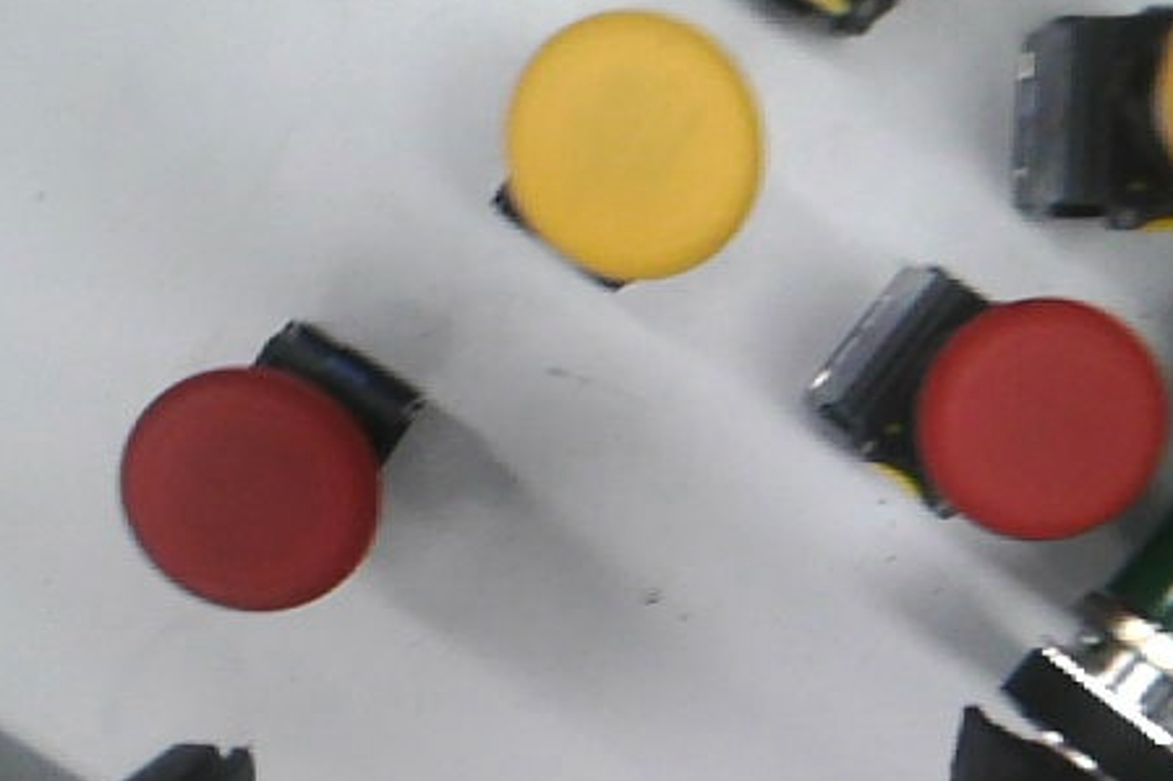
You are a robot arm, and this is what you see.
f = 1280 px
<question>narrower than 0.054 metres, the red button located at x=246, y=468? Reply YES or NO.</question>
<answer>YES</answer>
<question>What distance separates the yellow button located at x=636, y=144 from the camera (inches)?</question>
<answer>7.3 inches</answer>
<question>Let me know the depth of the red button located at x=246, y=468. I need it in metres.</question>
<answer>0.190 metres</answer>
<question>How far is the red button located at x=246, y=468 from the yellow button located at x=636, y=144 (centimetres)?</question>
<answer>7.4 centimetres</answer>
